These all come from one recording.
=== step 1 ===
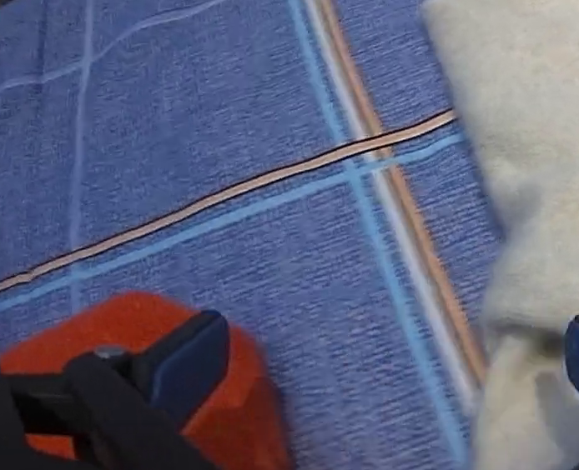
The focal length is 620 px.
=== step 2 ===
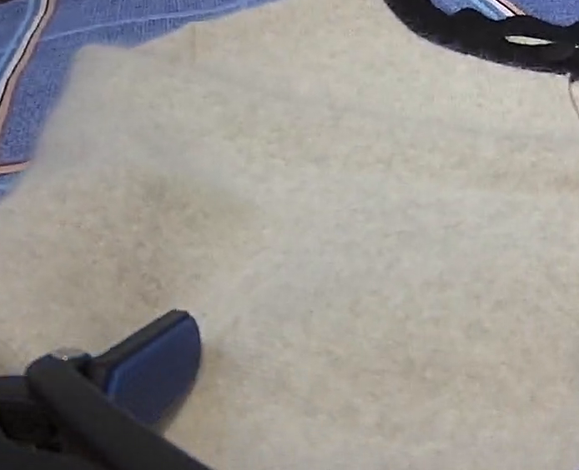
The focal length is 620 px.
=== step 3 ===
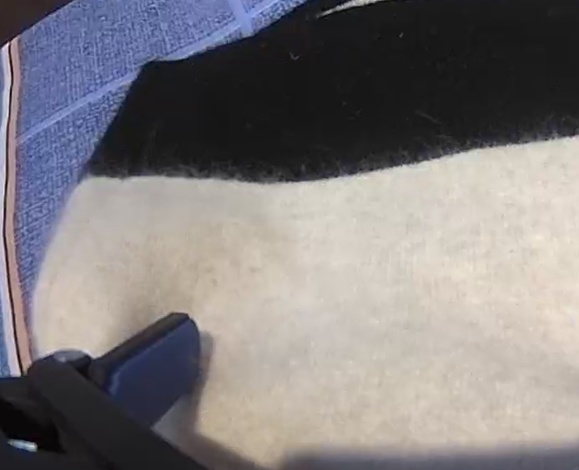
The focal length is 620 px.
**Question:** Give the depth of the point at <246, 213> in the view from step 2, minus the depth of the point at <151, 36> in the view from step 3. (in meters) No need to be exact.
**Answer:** -0.13m.

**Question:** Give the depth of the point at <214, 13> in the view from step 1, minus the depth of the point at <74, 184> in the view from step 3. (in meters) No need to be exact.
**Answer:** 0.08m.

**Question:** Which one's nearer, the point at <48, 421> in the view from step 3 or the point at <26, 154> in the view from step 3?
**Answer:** The point at <48, 421> in the view from step 3.

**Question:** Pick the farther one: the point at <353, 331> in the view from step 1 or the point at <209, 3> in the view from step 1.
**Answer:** The point at <209, 3> in the view from step 1.

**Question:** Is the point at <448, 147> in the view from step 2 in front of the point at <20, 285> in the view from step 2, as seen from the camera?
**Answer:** No.

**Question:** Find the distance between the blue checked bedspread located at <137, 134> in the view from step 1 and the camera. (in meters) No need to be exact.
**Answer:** Around 0.34m.

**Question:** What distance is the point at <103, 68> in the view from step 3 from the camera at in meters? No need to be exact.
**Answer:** Around 0.33m.

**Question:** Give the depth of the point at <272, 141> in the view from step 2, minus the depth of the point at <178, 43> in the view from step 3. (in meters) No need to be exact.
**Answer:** -0.09m.

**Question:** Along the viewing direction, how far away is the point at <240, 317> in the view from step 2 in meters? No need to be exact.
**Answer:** Around 0.16m.

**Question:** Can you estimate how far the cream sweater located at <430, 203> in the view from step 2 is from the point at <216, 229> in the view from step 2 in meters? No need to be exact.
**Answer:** Around 0.07m.

